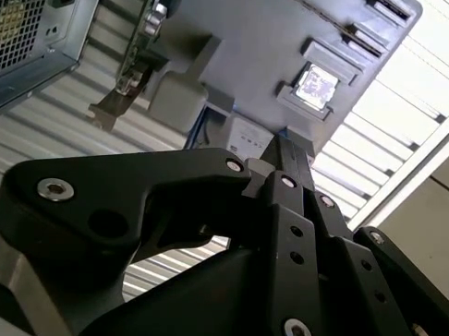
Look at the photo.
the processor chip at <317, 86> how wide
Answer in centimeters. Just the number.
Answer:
3.6
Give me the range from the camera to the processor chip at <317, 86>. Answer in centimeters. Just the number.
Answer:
34.6
